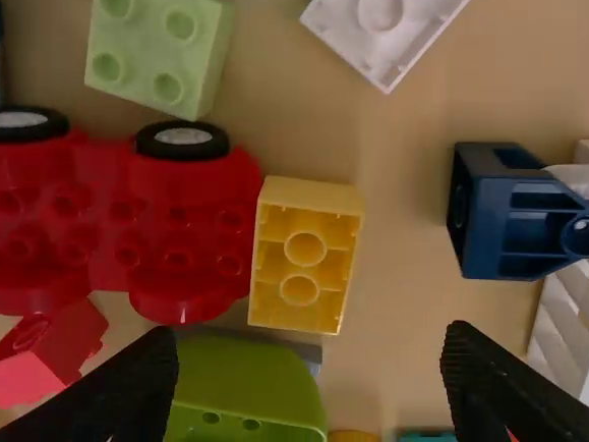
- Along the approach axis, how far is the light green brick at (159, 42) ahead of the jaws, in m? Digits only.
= 0.039
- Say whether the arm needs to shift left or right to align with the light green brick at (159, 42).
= left
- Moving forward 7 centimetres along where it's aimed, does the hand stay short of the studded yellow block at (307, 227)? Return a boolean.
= False
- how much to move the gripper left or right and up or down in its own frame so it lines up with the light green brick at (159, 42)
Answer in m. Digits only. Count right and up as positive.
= -0.039, 0.065
